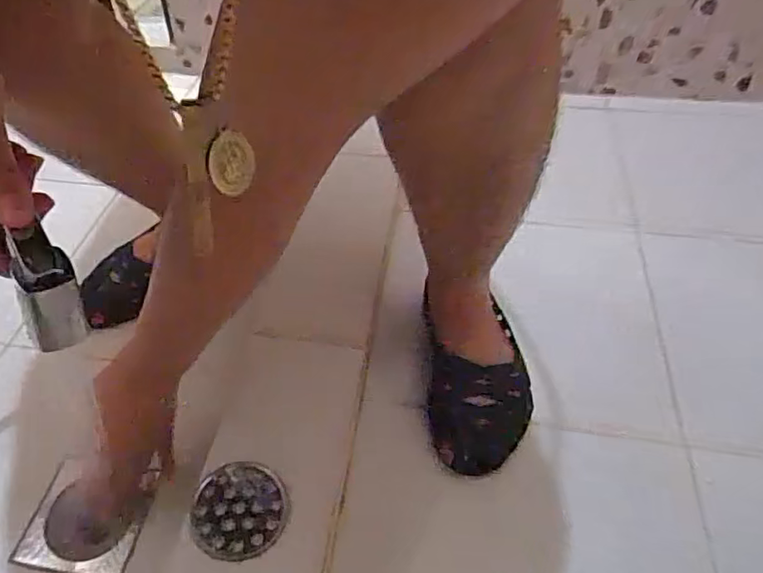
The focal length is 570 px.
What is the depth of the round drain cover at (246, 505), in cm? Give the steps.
Endpoints: (239, 460), (239, 562)
True span ≈ 7.3 cm
Span in the image = 562 - 460 = 102 px
Distance from the camera = focal length · true span / span in the image = 570 · 7.3 / 102 = 40.8 cm
